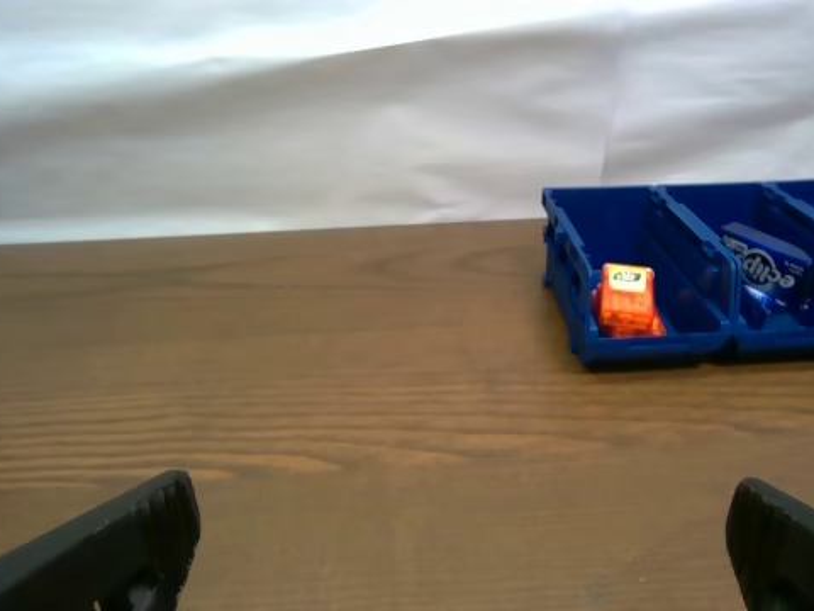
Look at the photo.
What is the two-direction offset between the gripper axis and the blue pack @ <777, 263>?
right 9.0 in, down 3.3 in
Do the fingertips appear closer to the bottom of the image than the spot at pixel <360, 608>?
no
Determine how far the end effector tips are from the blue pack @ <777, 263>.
16.2 in
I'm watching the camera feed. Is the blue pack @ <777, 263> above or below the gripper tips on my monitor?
above
